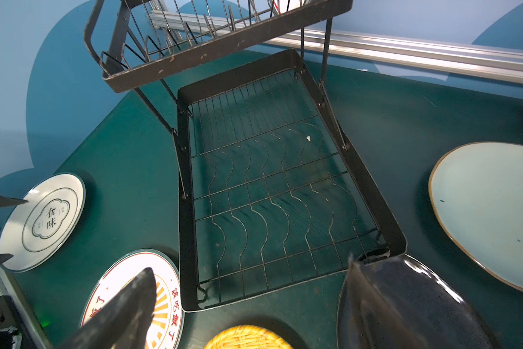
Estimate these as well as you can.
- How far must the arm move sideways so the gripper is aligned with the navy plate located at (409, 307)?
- Right 0.055 m
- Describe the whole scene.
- A dark two-level wire rack stands on a green surface, and its lower level looks empty. Several round items, including patterned, pale and dark plates, lie around it. Behind it are a blue patterned wall and a silvery metal rail.
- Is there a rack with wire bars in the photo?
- Yes, there is.
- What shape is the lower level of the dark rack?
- It is rectangular.
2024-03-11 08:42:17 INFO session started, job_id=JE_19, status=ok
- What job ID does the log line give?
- JE_19
